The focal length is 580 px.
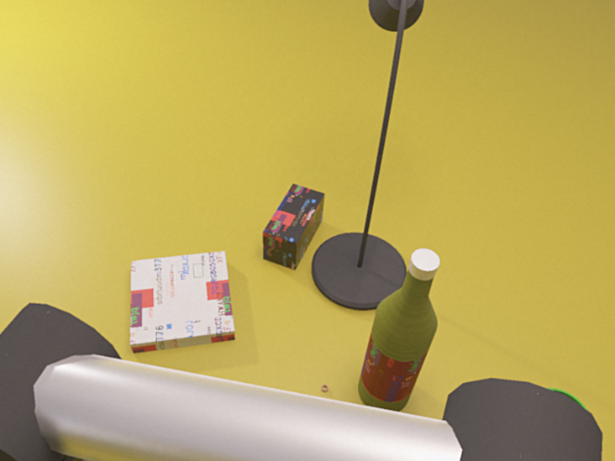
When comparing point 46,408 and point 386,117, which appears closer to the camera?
point 46,408

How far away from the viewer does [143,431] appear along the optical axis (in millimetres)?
385

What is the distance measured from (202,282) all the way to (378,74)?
736 millimetres

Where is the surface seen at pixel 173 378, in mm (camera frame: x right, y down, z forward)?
(-94, 104, 409)

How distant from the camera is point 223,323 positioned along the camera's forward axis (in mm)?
879

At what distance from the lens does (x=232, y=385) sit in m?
0.40

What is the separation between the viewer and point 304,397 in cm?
39.1

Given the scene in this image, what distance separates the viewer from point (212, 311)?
89.2 cm

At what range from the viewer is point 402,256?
1.02 m

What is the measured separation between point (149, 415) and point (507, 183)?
3.107ft

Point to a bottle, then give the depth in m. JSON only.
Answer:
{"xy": [400, 337], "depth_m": 0.683}

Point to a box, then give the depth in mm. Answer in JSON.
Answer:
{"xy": [293, 226], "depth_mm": 957}

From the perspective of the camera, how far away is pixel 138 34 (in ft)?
4.80

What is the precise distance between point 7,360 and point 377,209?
768mm

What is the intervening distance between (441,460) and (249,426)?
0.12 meters

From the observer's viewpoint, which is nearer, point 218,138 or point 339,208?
point 339,208

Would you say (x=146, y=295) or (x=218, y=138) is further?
(x=218, y=138)

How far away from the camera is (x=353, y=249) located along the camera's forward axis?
1001 mm

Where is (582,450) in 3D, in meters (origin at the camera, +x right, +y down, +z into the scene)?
(0.155, 0.124, 0.329)
